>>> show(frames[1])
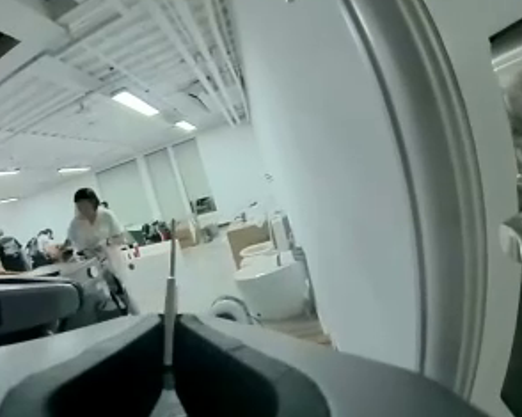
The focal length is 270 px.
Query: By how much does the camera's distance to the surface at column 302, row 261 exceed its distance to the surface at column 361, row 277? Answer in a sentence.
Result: The extra depth of the surface at column 302, row 261 over the surface at column 361, row 277 is 5.3 ft.
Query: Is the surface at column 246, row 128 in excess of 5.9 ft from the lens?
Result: Yes.
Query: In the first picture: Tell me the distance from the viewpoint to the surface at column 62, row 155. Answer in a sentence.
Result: From where the picture was taken, the surface at column 62, row 155 is about 9.4 ft away.
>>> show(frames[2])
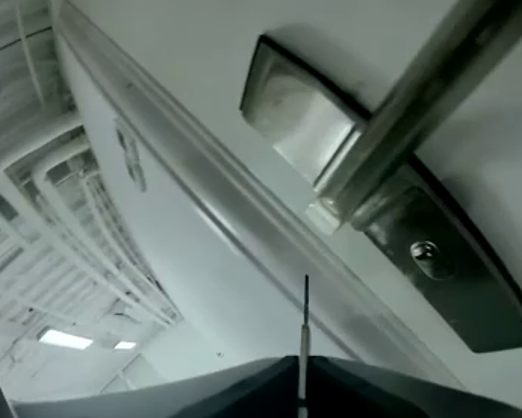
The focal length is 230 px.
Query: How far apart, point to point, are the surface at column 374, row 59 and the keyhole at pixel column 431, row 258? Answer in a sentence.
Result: Going straight from the surface at column 374, row 59 to the keyhole at pixel column 431, row 258 covers 0.5 ft.
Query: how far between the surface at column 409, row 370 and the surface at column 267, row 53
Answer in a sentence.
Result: From the surface at column 409, row 370 to the surface at column 267, row 53 it is 1.2 ft.
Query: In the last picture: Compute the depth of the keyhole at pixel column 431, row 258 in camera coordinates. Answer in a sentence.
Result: The distance between the lens and the keyhole at pixel column 431, row 258 is 0.4 ft.
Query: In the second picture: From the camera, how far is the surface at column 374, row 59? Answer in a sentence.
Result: The surface at column 374, row 59 is at a depth of 0.4 ft.
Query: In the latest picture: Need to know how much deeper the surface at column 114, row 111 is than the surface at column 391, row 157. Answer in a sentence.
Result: The range offset of the surface at column 114, row 111 beyond the surface at column 391, row 157 is 1.1 ft.
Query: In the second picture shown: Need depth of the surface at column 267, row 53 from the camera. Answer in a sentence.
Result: The z-distance from the camera to the surface at column 267, row 53 is 0.5 ft.
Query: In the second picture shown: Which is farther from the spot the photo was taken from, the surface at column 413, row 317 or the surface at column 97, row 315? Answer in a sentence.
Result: Of the pair the surface at column 413, row 317 and the surface at column 97, row 315, the one farther out is the surface at column 97, row 315.
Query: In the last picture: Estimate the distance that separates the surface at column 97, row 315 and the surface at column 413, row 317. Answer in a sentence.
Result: The surface at column 413, row 317 lies at a distance from the surface at column 97, row 315 of about 12.4 ft.
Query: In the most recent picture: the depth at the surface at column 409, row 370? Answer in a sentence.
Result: The surface at column 409, row 370 is at a depth of 0.7 ft.
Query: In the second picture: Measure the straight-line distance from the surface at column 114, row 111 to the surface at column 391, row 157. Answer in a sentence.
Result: The real-world distance between the surface at column 114, row 111 and the surface at column 391, row 157 is approximately 1.7 ft.
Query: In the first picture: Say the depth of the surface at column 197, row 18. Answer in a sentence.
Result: The depth of the surface at column 197, row 18 is 6.3 ft.
